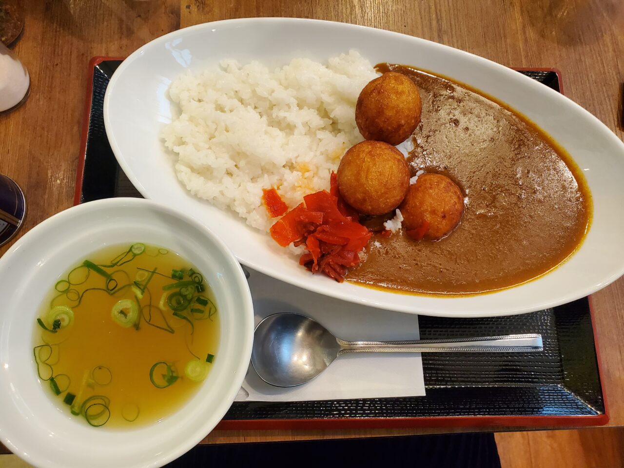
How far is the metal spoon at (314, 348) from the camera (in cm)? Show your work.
Edge pixels: (252, 350), (543, 350)
Real size parallel to the image plane ≈ 17.9 cm
Apparent size = 543 − 252 = 291 px
Focal length ≈ 470 px
Distance = focal length × real size / apparent size = 470 × 17.9 / 291 = 28.9 cm
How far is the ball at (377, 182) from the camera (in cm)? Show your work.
Edge pixels: (373, 140), (373, 215)
Real size parallel to the image plane ≈ 4.4 cm
Apparent size = 215 − 140 = 75 px
Distance = focal length × real size / apparent size = 470 × 4.4 / 75 = 27.6 cm
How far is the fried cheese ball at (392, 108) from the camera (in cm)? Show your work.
Edge pixels: (390, 71), (391, 145)
Real size parallel to the image plane ≈ 4.6 cm
Apparent size = √((391 − 390)² + (145 − 71)²) = 74 px
Distance = focal length × real size / apparent size = 470 × 4.6 / 74 = 29.2 cm
